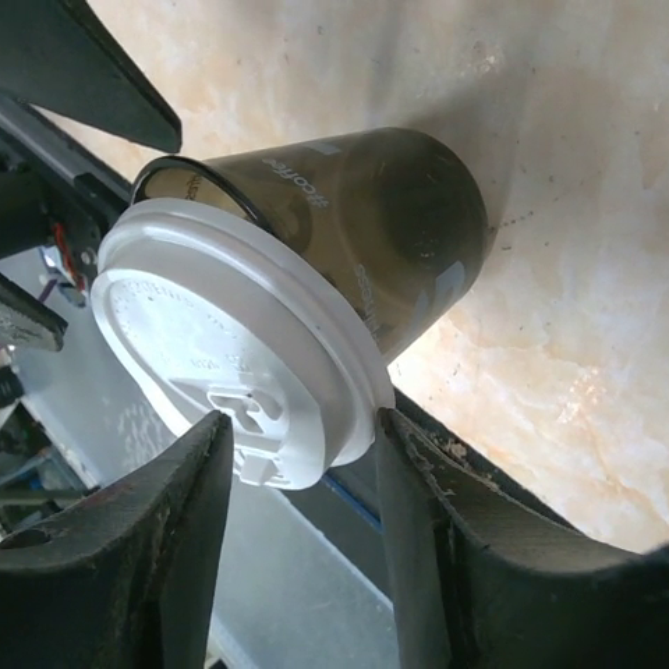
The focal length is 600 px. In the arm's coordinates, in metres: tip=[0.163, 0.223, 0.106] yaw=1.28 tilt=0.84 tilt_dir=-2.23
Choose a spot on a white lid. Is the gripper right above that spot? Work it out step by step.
White lid: pixel (239, 337)
Going straight down, the gripper lands at: (303, 421)
Error right in the image ≈ -0.006 m
Error up in the image ≈ 0.028 m
Image right, in the arm's axes = (cos(yaw), sin(yaw)) = (cos(1.28), sin(1.28)) = (0.287, 0.958)
Image up, in the arm's axes = (-sin(yaw), cos(yaw)) = (-0.958, 0.287)
Move = error right × image right + error up × image up = -0.006 × (0.287, 0.958) + 0.028 × (-0.958, 0.287) = (-0.029, 0.002) m
Target = tip + move = (0.163, 0.223) + (-0.029, 0.002) = (0.134, 0.225) m
Distance to move = √((-0.029)² + 0.002²) = 0.029 m
Lined up (within 0.02 m)? 0.029 ≥ 0.02, so no
